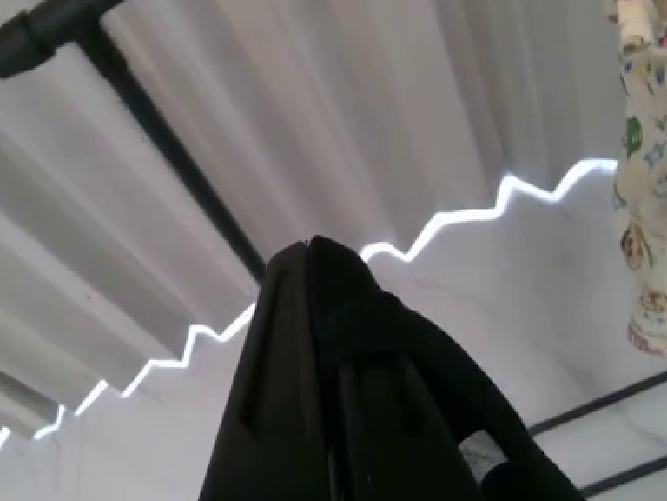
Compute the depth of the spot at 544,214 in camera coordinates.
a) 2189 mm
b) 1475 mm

b) 1475 mm

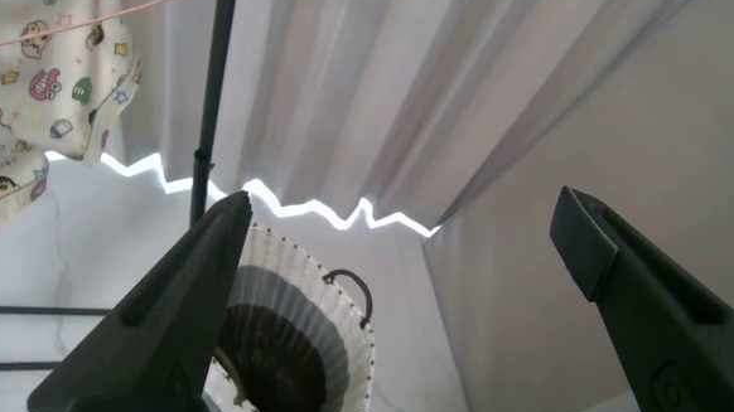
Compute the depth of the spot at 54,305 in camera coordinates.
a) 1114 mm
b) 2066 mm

a) 1114 mm

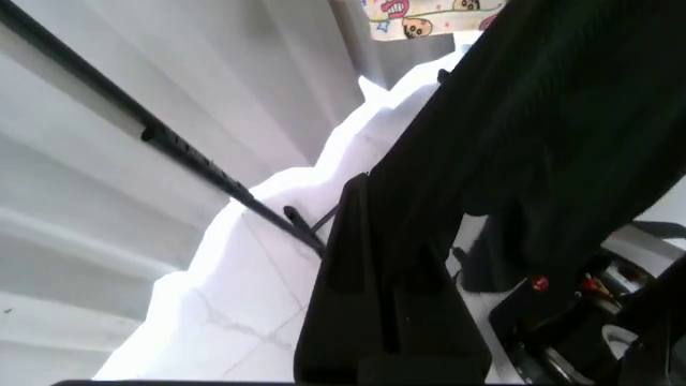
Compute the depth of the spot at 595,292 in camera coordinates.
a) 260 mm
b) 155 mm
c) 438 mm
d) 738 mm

d) 738 mm

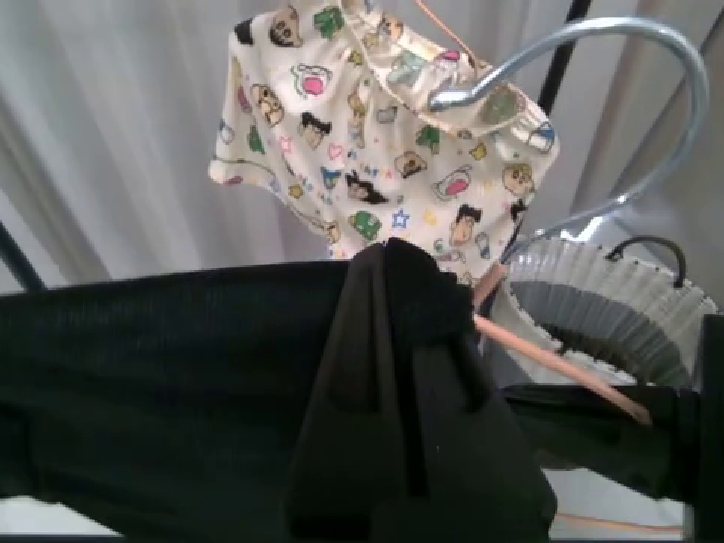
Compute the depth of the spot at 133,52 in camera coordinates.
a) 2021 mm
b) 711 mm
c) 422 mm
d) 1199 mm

b) 711 mm

